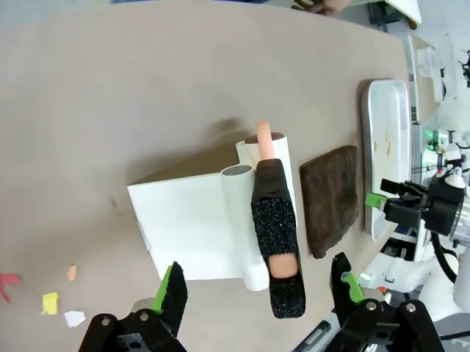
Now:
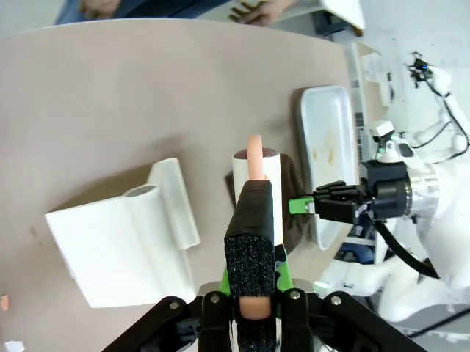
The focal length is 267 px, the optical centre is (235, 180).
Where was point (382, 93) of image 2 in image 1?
[435, 89]
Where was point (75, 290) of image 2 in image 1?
[147, 262]
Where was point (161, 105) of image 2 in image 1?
[244, 87]
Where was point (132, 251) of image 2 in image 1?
[217, 226]
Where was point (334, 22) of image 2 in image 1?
[389, 12]
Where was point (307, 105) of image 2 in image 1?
[372, 98]
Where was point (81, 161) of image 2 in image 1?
[166, 136]
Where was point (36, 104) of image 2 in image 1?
[123, 77]
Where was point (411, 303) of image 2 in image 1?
[447, 305]
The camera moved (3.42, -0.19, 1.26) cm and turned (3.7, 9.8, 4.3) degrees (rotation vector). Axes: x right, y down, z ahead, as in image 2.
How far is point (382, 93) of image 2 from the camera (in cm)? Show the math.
In image 1: (435, 89)
Lens distortion: too large to triangulate
Depth by eye: about 213.9 cm
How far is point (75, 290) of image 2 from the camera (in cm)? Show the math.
In image 1: (147, 262)
Lens distortion: too large to triangulate
Depth by eye: about 20.6 cm
